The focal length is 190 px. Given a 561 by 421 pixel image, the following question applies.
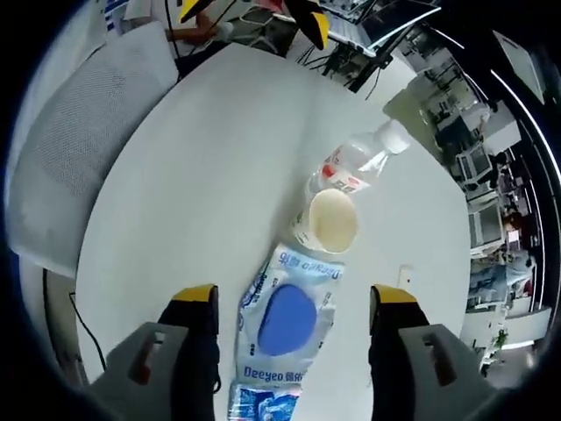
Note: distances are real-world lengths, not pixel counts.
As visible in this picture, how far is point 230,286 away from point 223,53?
1.743 ft

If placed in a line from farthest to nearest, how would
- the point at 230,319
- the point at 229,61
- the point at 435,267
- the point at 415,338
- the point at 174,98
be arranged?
the point at 435,267
the point at 229,61
the point at 174,98
the point at 230,319
the point at 415,338

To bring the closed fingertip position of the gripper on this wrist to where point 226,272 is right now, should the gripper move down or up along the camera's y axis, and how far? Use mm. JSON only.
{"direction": "down", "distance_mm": 34}

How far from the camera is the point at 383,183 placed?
1.232 ft

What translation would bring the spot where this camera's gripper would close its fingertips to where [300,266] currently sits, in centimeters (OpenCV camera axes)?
(0.2, 2.9, 11.4)

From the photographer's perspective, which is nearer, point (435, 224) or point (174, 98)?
point (174, 98)

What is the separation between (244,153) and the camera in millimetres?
280

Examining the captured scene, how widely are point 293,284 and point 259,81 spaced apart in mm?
407

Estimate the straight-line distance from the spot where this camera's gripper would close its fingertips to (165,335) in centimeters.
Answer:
10.2

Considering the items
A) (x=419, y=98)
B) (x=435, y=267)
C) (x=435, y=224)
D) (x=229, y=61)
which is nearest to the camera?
(x=229, y=61)

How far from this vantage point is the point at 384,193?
367mm

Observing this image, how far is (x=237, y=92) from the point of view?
31.3 cm

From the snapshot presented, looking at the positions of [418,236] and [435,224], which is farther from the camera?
[435,224]

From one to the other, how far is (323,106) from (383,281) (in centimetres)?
39.7

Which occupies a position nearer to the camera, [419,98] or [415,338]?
[415,338]

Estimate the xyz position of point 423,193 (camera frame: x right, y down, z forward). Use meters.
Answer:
(0.392, -0.031, 0.442)

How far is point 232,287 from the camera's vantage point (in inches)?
8.55

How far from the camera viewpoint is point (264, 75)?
35.4 cm

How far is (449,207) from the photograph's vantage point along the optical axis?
1.661ft

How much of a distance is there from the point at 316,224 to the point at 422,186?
0.454 metres

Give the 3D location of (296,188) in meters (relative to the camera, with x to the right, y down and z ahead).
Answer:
(0.010, -0.025, 0.294)

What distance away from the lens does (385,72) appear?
1.234 m

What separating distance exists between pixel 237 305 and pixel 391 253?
29.9 centimetres

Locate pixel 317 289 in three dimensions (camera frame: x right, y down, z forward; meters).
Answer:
(0.039, 0.123, 0.243)

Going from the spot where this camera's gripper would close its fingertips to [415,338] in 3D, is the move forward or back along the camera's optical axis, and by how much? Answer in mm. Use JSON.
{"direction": "back", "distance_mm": 85}

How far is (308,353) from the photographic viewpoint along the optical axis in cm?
20.7

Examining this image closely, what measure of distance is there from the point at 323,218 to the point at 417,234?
0.336 meters
